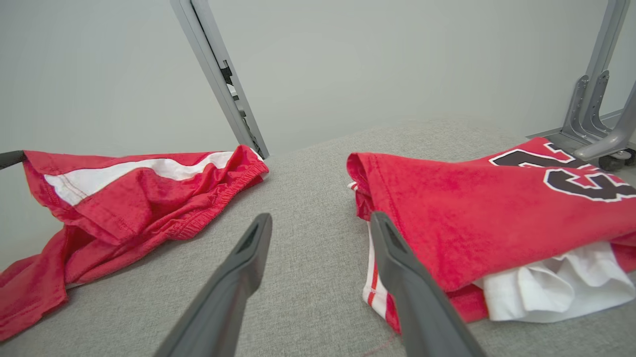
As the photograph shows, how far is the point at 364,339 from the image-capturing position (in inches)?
5.92

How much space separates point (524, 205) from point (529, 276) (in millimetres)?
56

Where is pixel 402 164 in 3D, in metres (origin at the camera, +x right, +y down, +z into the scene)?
(0.066, -0.026, 0.190)

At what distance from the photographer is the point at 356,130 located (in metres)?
0.71

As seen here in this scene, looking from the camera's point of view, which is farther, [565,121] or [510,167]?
[565,121]

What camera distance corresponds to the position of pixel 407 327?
0.07 meters

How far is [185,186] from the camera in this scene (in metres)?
0.29

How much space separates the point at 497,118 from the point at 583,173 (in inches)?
26.43

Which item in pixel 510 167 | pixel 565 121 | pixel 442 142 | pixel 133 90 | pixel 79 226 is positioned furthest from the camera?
pixel 565 121

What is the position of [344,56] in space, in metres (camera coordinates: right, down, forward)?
(0.063, -0.347, 0.592)

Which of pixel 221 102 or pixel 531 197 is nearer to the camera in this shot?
pixel 531 197

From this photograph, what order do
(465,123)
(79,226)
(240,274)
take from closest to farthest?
1. (240,274)
2. (79,226)
3. (465,123)

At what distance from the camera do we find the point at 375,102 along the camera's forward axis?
2.184 ft

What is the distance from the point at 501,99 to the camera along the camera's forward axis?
27.19 inches

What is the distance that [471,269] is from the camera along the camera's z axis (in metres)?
0.14

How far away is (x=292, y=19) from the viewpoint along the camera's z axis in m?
0.54

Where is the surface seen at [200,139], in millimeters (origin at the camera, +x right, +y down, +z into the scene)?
(-314, -161, 657)

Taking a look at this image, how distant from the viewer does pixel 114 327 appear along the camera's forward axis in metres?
0.20

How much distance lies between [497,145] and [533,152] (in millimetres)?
71

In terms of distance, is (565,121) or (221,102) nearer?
(221,102)

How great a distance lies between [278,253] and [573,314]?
0.20 m

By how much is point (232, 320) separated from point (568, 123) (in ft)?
3.60

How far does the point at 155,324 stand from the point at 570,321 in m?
0.28
